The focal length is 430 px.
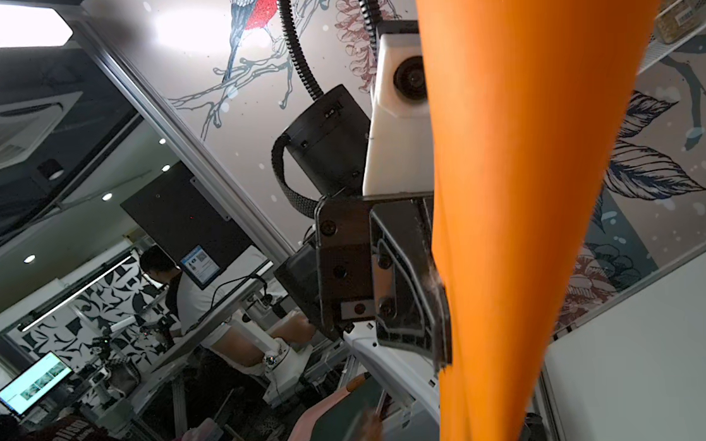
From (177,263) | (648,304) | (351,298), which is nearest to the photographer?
(351,298)

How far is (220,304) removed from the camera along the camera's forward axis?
41.43 inches

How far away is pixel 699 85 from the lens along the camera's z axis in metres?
0.606

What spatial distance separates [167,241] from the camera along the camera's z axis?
967 mm

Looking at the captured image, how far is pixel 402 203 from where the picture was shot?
19.7 centimetres

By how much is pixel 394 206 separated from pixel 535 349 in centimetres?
13.7

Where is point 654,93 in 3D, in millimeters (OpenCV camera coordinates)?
(507, -199, 628)

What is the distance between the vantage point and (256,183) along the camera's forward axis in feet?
2.774

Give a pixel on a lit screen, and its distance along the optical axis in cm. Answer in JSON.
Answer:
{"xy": [34, 392], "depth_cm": 327.2}

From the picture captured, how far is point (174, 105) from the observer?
826mm

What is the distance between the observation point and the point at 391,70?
0.182 meters

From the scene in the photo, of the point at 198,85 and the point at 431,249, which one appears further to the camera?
the point at 198,85

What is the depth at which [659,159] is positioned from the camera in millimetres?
662

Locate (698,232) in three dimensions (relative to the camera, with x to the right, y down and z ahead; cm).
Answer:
(63.3, 2.2, 68.7)

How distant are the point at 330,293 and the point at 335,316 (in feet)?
0.061

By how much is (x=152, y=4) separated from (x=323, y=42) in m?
0.295

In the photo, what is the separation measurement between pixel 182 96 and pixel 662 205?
0.886 metres

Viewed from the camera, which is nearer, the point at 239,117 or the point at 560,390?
the point at 560,390
